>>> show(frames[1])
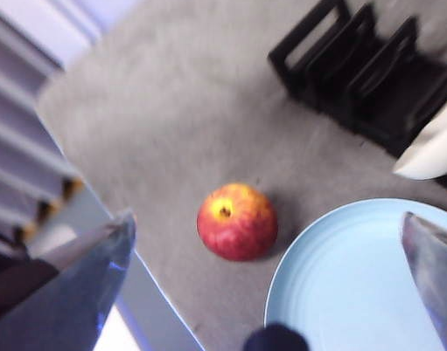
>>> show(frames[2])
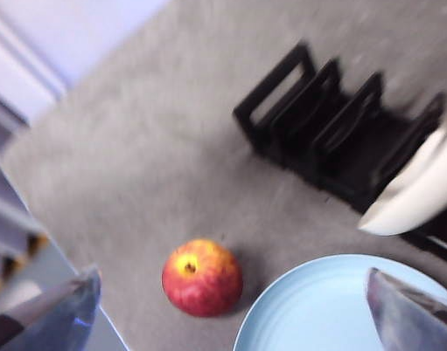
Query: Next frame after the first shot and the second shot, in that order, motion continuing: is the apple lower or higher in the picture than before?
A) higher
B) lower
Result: B) lower
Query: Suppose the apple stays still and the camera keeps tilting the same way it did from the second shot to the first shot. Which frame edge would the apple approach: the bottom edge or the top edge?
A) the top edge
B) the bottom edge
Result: A) the top edge
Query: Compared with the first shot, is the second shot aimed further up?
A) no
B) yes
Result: B) yes
